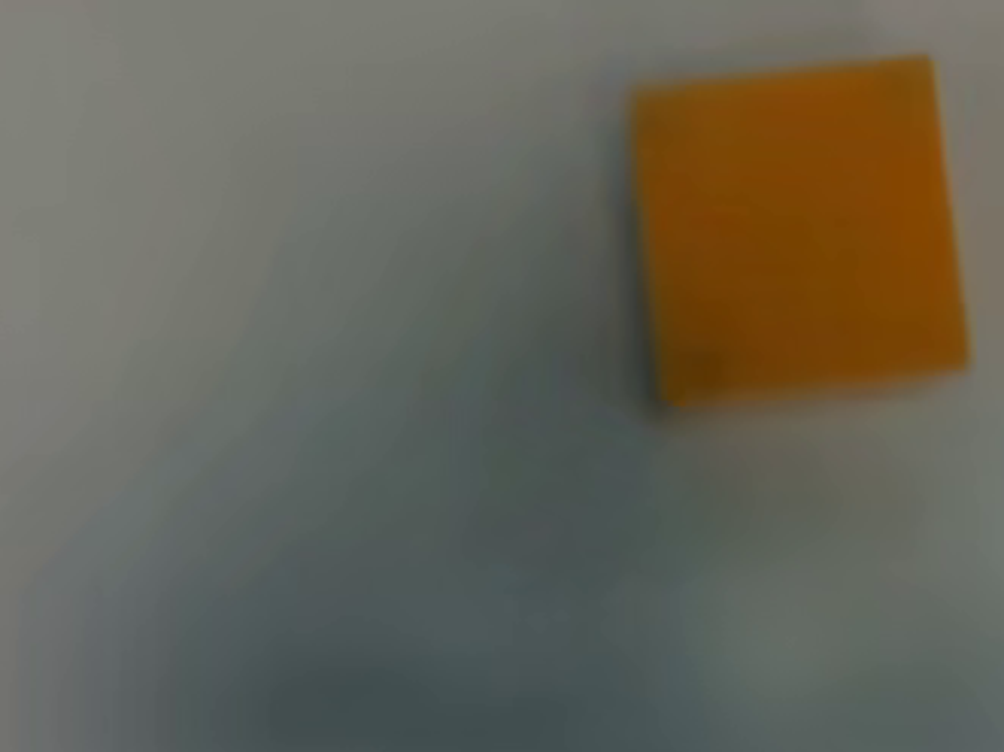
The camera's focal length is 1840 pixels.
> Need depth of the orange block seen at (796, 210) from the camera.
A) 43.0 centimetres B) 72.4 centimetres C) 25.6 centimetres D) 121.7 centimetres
C) 25.6 centimetres
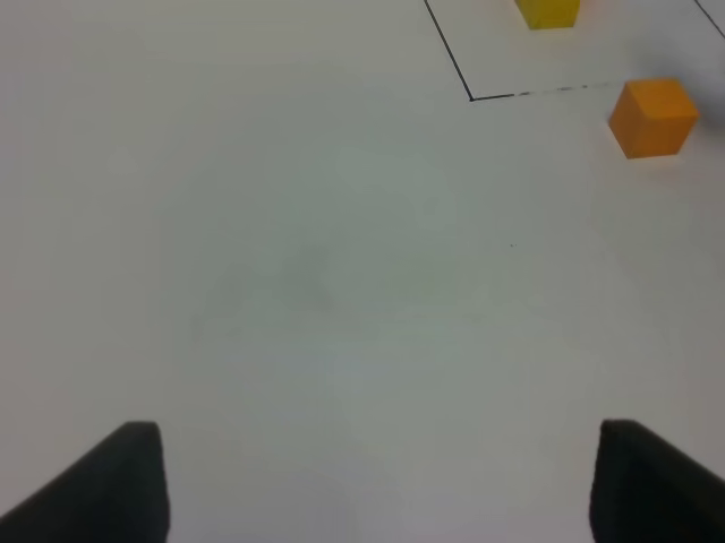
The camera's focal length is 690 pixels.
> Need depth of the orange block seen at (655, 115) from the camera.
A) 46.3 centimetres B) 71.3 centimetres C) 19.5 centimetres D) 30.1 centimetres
A) 46.3 centimetres
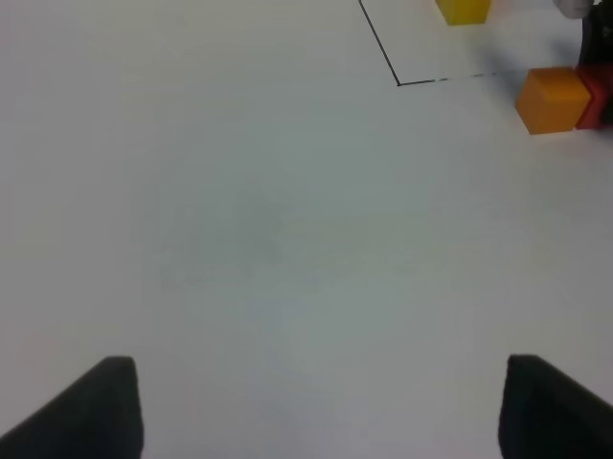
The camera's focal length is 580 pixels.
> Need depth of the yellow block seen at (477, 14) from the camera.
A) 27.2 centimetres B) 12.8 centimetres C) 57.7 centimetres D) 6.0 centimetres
C) 57.7 centimetres
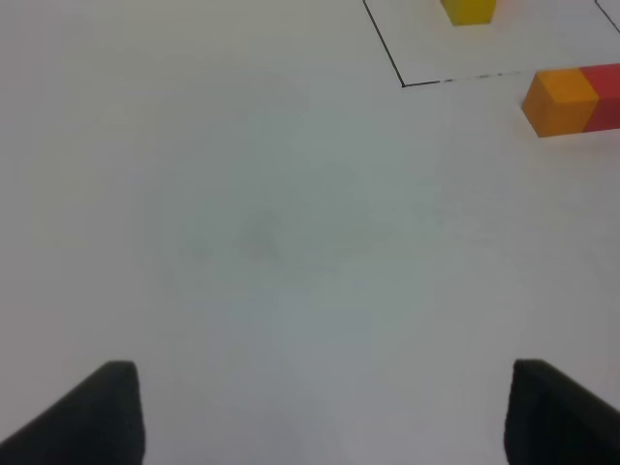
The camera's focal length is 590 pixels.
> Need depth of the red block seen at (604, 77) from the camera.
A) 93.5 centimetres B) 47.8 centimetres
B) 47.8 centimetres
